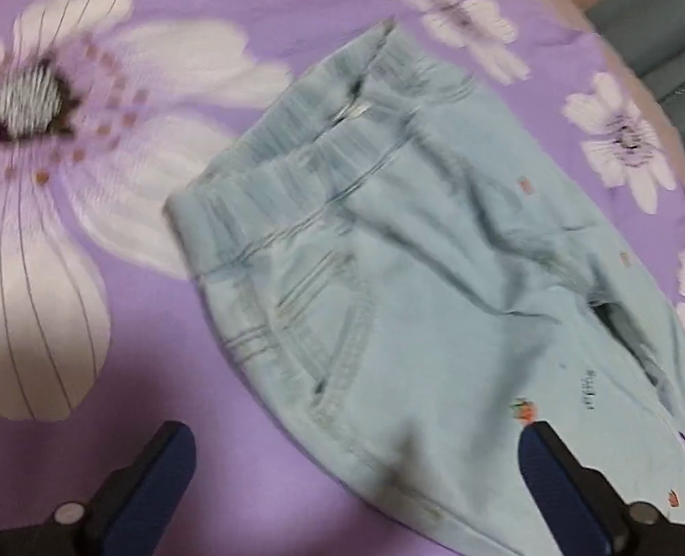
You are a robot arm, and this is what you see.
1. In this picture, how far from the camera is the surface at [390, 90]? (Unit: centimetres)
Roughly 23.6 centimetres.
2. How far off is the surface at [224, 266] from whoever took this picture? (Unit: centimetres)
I'd estimate 14.3 centimetres.
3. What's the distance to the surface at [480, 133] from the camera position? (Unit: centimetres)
It's roughly 28.5 centimetres from the lens.
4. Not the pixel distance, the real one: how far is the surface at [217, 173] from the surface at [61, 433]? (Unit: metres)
It's about 0.109 metres.
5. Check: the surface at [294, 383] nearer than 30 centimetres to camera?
yes
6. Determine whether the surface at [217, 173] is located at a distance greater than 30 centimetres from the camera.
no
